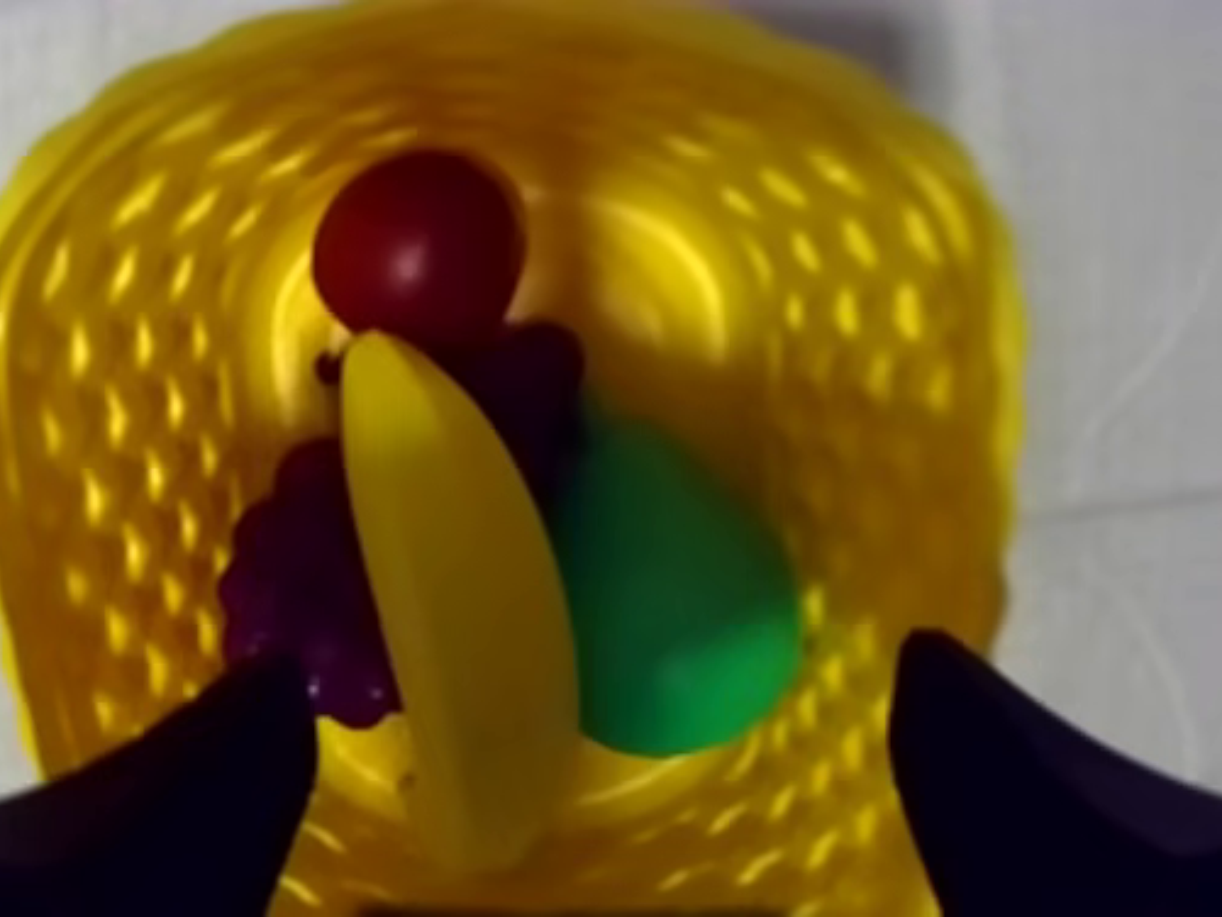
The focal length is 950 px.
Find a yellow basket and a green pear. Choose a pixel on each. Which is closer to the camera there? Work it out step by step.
Yellow basket: at (110, 293), depth ≈ 16.4 cm
Green pear: at (684, 598), depth ≈ 20.8 cm
Compare the depths: 16.4 < 20.8
Answer: yellow basket
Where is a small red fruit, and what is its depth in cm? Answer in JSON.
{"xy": [418, 240], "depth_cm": 19.6}
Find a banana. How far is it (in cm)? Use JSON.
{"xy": [454, 637], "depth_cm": 16.6}
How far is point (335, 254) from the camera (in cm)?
19.8
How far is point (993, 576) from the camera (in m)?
0.161
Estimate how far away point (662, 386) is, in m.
0.247
